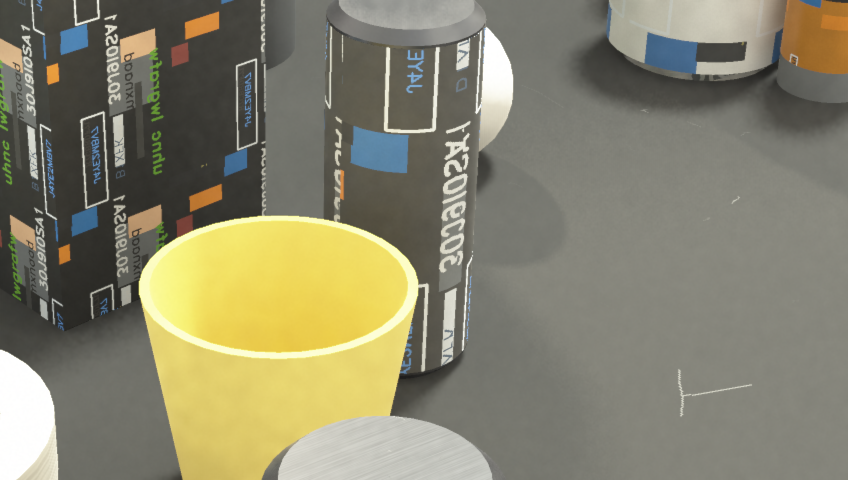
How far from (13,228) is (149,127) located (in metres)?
0.063

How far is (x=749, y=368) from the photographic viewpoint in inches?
26.86

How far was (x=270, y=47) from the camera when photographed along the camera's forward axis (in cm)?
89.0

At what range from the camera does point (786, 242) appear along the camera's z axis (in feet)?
2.512

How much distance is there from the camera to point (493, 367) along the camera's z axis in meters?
0.676

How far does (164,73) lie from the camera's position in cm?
67.3

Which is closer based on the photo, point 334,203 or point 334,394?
point 334,394

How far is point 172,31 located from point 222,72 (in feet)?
0.105

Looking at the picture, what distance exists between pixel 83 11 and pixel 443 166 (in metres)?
0.133

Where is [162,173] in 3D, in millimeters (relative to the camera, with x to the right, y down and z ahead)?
(-96, -24, 691)

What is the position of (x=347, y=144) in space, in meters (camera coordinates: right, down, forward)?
(-0.025, -0.032, 0.625)

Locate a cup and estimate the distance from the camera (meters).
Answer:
(273, 311), 0.612 meters

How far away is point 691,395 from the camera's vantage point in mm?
665

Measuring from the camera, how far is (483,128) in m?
0.785

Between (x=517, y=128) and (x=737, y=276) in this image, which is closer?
(x=737, y=276)

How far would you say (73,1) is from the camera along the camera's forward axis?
2.071ft

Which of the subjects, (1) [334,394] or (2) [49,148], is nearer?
(1) [334,394]

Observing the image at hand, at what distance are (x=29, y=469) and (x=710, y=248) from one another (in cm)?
30.7
